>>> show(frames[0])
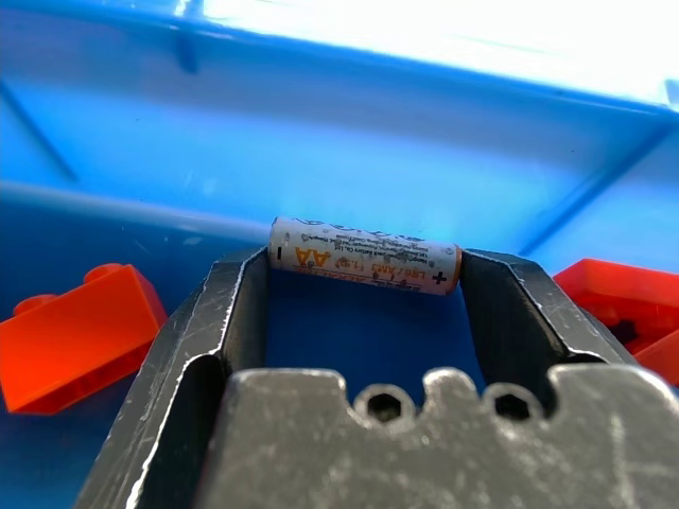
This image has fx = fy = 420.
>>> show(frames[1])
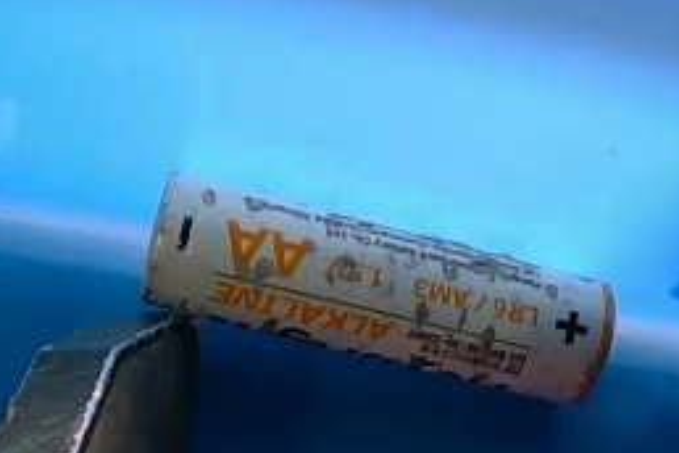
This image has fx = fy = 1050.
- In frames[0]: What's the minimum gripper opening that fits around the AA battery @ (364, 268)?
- 1.2 cm
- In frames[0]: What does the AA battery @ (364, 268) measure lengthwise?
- 4.6 cm
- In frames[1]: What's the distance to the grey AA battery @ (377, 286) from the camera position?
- 10.0 cm
